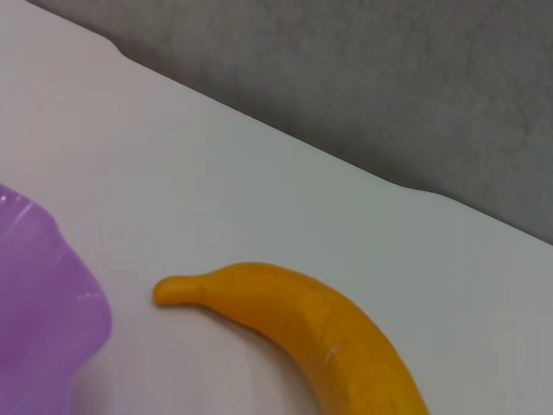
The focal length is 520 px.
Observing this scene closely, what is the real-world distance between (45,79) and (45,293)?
325mm

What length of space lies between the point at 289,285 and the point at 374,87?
279 mm

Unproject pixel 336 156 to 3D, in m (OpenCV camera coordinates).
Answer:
(0.057, -0.055, 0.546)

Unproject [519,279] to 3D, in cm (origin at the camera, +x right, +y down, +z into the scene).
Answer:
(18.9, 5.7, 42.1)

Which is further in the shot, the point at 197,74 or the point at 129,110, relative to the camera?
the point at 197,74

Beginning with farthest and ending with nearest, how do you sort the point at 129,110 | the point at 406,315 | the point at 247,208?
the point at 129,110 → the point at 247,208 → the point at 406,315

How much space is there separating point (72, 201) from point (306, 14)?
28.2 centimetres

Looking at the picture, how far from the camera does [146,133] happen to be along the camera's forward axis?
0.452m

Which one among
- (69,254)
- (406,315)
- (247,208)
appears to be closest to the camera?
(69,254)

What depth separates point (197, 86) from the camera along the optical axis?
0.589 m

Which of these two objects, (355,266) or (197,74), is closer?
(355,266)

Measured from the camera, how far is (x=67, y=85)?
0.485 metres

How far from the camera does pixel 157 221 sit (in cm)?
35.4

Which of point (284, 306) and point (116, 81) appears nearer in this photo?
point (284, 306)

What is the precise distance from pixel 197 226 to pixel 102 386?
0.140m

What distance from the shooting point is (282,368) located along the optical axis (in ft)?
0.913

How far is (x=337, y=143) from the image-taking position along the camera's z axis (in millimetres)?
539

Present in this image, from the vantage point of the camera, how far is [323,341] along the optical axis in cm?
25.0

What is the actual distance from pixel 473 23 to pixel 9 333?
400 mm

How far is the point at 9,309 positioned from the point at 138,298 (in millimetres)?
75

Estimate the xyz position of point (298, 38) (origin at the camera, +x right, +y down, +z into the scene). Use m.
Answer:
(0.016, -0.165, 0.509)

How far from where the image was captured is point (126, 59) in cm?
56.9

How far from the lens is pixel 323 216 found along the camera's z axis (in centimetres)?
41.9
